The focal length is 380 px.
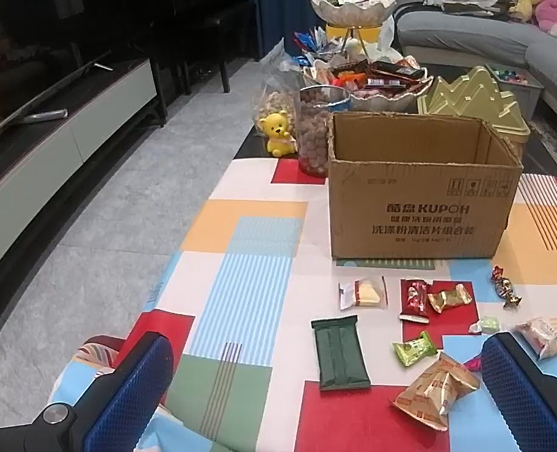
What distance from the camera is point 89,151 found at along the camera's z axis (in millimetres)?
1392

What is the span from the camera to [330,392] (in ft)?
1.189

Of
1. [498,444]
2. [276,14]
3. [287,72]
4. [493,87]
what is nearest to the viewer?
[498,444]

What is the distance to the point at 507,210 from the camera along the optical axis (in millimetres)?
406

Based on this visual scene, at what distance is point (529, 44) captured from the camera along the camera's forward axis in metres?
1.581

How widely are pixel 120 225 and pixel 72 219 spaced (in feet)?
0.888

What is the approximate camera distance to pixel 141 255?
1.181 m

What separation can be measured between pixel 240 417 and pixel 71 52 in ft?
6.029

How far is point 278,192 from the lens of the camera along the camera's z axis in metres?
0.642

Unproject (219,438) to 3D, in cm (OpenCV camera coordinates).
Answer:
(-6.6, 21.4, 33.5)

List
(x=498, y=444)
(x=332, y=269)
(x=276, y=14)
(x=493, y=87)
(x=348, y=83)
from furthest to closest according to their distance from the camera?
(x=276, y=14), (x=348, y=83), (x=493, y=87), (x=332, y=269), (x=498, y=444)

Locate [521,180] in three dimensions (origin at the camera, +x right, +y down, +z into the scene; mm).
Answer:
(455, -89, 597)

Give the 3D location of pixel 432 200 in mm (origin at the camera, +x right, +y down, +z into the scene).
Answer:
(179, -30, 413)

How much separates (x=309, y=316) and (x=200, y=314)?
13.9 centimetres

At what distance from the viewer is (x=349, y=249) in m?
0.483

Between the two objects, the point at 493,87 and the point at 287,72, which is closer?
the point at 493,87

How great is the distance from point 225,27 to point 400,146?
1924 mm

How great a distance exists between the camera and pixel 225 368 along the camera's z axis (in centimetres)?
40.0

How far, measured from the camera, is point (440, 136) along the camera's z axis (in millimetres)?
507

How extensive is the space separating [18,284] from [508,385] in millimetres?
1476

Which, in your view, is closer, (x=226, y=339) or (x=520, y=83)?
(x=226, y=339)

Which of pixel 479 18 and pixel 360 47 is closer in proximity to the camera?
pixel 360 47

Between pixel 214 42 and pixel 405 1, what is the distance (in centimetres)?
146.5
